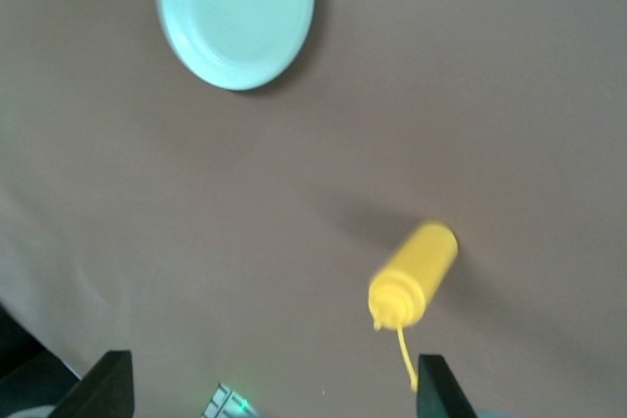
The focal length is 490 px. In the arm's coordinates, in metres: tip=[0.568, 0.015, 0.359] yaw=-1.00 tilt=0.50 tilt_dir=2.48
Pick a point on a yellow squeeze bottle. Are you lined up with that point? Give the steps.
Yellow squeeze bottle: pixel (404, 286)
Spot straight below the gripper: (465, 158)
Error right in the image ≈ -0.016 m
Error up in the image ≈ -0.075 m
Image right, in the arm's axes = (cos(yaw), sin(yaw)) = (cos(-1.00), sin(-1.00)) = (0.540, -0.841)
Image up, in the arm's axes = (-sin(yaw), cos(yaw)) = (0.841, 0.540)
Move = error right × image right + error up × image up = -0.016 × (0.540, -0.841) + (-0.075) × (0.841, 0.540) = (-0.072, -0.027) m
New position = tip + move = (0.568, 0.015) + (-0.072, -0.027) = (0.496, -0.012) m
Distance to move = √((-0.072)² + (-0.027)²) = 0.077 m
Lined up (within 0.02 m)? 0.077 ≥ 0.02, so no
